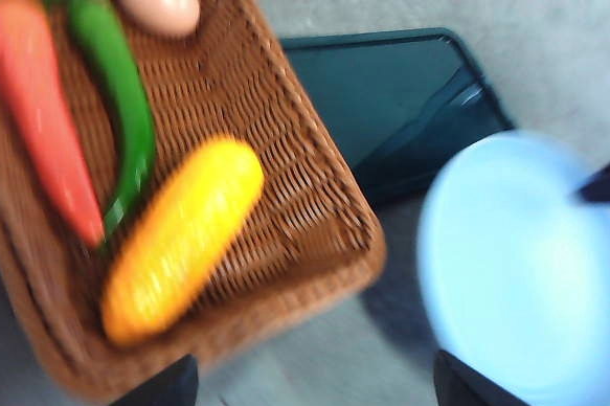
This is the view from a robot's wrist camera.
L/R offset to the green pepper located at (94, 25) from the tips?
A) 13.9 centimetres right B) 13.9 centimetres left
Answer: B
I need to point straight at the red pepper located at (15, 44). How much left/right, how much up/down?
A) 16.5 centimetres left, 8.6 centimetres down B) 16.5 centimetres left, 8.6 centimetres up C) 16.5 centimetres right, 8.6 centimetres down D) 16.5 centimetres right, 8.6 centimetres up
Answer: B
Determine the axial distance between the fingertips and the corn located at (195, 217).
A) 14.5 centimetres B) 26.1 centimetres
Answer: A
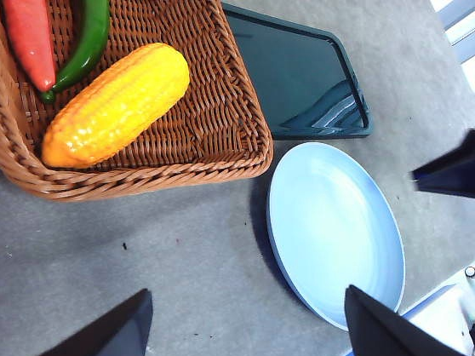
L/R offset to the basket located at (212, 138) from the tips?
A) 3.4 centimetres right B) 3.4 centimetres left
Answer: B
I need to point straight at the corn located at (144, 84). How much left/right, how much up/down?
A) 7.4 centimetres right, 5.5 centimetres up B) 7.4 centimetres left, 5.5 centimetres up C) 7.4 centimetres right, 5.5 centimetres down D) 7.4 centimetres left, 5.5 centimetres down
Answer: B
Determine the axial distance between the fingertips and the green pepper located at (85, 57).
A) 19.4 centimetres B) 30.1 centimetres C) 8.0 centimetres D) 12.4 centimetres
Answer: A
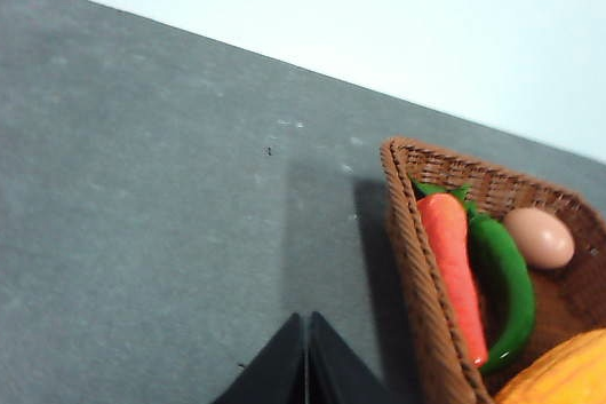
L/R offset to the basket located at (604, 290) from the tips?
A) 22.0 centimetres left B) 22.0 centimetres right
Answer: B
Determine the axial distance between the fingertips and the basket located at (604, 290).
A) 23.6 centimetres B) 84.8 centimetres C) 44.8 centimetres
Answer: A
